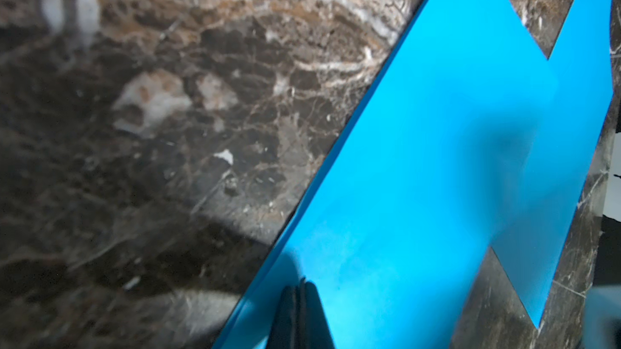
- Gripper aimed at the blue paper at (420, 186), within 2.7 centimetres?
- nope
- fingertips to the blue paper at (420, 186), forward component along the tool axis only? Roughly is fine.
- Roughly 4 centimetres ahead of the tips.
